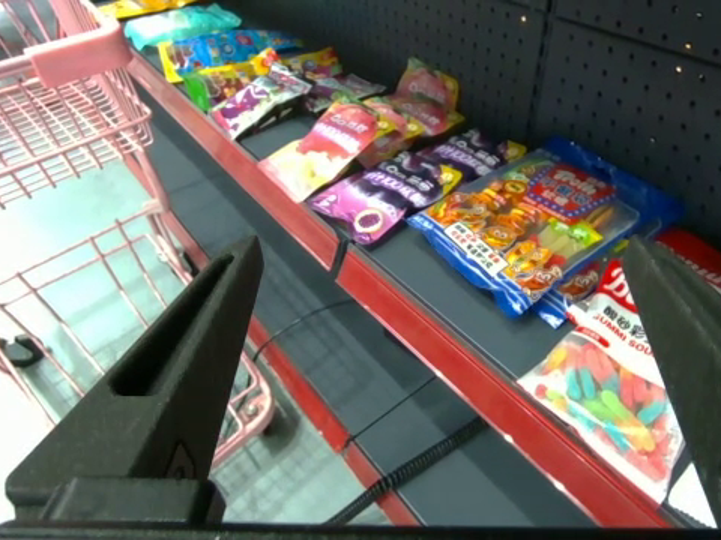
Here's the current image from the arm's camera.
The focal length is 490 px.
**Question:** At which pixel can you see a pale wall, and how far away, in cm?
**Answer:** Pale wall not found

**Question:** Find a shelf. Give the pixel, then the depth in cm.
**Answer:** (434,348), 46 cm

